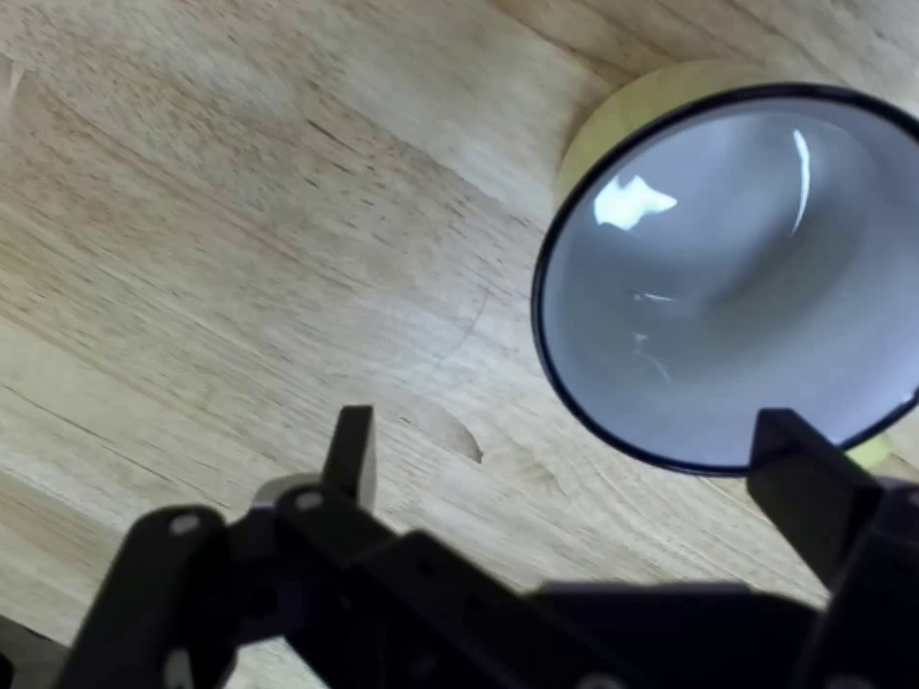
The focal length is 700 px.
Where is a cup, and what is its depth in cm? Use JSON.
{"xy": [761, 271], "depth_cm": 23.0}
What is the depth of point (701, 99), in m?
0.140
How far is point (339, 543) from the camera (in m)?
0.104
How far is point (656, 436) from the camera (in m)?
0.187
